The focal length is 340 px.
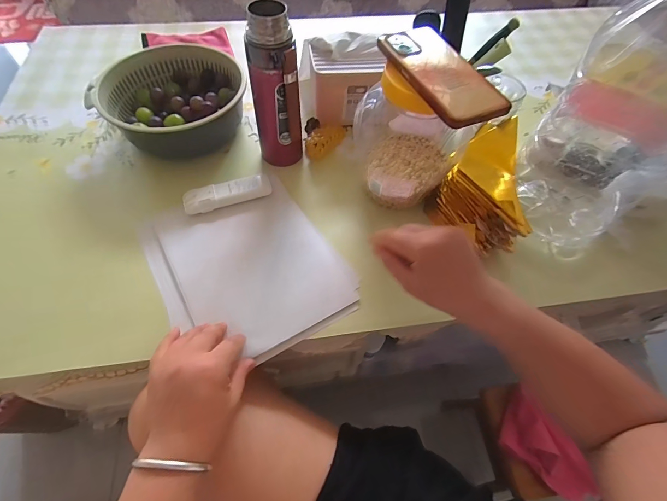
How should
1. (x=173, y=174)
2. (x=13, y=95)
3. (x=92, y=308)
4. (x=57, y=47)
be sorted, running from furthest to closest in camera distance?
(x=57, y=47) → (x=13, y=95) → (x=173, y=174) → (x=92, y=308)

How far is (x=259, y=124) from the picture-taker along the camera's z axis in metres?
0.510

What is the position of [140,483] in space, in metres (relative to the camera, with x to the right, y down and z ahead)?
(-0.160, 0.193, 0.281)

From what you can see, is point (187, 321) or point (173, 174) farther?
point (173, 174)

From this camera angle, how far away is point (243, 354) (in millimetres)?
384

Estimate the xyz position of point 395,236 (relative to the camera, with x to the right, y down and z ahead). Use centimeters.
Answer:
(6.2, -1.4, 33.8)

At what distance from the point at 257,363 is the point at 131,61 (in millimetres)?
547

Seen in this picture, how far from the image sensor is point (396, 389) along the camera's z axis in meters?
0.959

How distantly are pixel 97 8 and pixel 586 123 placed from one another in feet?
4.542

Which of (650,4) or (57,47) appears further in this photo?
(57,47)

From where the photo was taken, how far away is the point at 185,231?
47.4 centimetres

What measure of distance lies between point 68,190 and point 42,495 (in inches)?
28.92

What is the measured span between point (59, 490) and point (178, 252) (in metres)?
0.782

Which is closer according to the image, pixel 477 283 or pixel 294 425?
pixel 477 283

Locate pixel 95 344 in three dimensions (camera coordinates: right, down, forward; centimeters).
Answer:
(-31.2, 12.3, 44.4)

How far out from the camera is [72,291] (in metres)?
0.470

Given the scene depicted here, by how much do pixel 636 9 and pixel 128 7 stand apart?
1.328m

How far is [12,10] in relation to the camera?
1.804 m

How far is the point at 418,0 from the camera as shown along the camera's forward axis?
119.2 centimetres

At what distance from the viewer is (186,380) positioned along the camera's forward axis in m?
0.297

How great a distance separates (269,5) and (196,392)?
0.420 meters

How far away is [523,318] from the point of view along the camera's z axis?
0.317 meters

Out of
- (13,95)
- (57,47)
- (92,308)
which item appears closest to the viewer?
(92,308)
